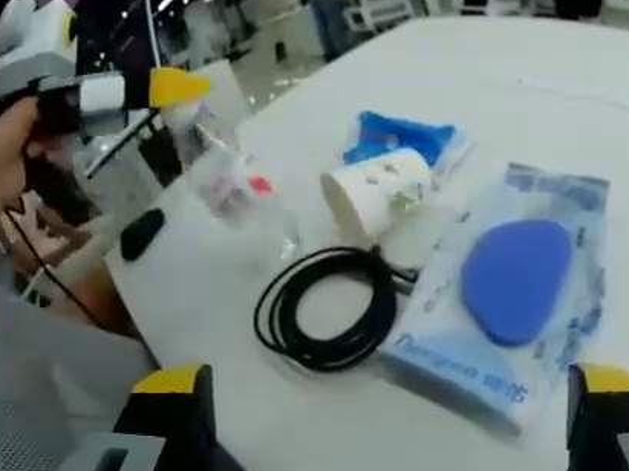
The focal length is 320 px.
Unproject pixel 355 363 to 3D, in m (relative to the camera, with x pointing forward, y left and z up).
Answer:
(0.208, -0.025, -0.087)

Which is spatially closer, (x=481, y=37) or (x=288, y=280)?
(x=288, y=280)

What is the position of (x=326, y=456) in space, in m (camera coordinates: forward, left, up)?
(0.174, 0.000, -0.142)

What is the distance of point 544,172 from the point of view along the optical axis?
0.23 m

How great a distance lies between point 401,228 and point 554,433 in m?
0.21

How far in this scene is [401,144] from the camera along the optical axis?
0.35 m

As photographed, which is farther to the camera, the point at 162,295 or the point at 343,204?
the point at 162,295

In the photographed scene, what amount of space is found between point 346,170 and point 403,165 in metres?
0.05

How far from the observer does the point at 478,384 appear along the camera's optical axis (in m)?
0.15

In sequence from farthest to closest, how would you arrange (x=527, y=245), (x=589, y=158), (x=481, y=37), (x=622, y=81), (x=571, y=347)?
(x=481, y=37), (x=622, y=81), (x=589, y=158), (x=527, y=245), (x=571, y=347)

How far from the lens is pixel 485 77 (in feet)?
1.43

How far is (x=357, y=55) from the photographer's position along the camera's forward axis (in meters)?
0.75

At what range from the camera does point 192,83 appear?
0.619ft

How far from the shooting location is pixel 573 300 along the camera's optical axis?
16.3 cm

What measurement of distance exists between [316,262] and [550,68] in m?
0.52

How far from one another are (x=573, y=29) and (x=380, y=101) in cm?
63.2

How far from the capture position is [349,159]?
14.48 inches

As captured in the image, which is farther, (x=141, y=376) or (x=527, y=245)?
(x=141, y=376)

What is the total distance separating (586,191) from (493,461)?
219mm

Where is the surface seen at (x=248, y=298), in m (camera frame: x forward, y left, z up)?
(0.298, 0.063, -0.059)

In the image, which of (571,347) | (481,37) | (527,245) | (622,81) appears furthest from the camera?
(481,37)

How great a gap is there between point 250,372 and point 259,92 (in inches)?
153.03

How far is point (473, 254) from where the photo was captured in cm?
21.8
